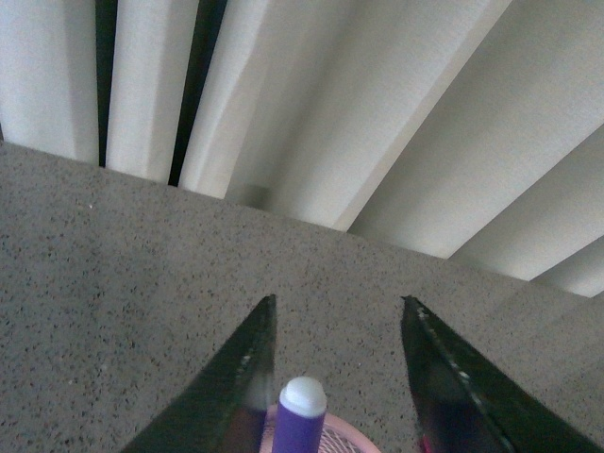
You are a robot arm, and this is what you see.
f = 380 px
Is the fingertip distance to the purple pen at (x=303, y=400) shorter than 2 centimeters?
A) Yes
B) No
B) No
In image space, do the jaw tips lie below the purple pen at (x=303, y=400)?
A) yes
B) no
B) no
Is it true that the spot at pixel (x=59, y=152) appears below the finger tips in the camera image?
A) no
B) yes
A) no
